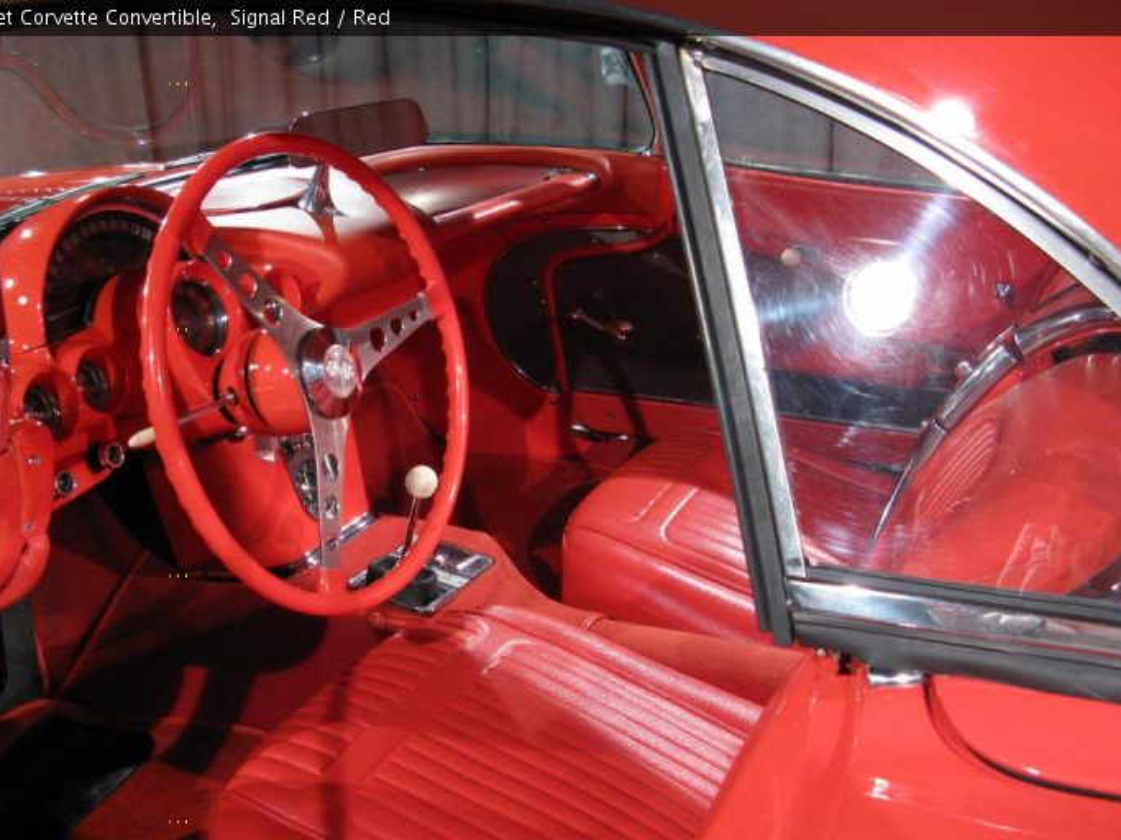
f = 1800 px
> Camera-to-red leather seat at (478, 794) range?
About 1.73 m
> closer one? the windshield at (291, 87) / the gauge cluster at (81, 325)
The gauge cluster
> Tell me the distance between the gauge cluster at (81, 325) and the red leather seat at (478, 794).
About 0.64 m
